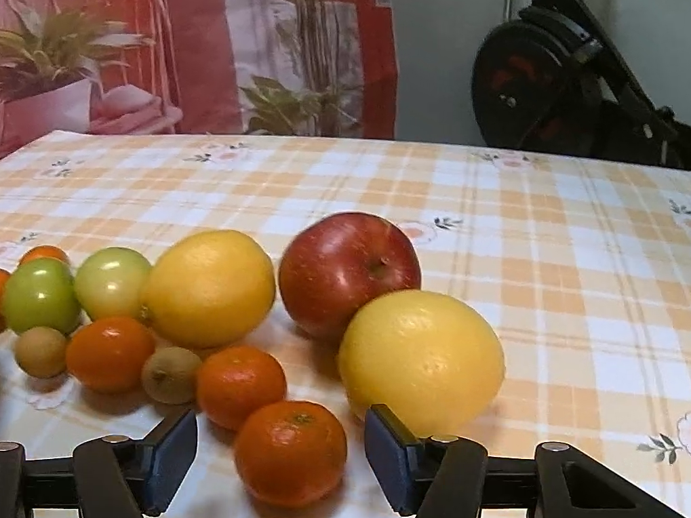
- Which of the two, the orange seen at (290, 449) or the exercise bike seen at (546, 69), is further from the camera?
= exercise bike
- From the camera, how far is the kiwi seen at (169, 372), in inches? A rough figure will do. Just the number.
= 8
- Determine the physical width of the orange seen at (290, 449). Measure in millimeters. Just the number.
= 37
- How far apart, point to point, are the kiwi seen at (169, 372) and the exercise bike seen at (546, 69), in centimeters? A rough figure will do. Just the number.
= 126
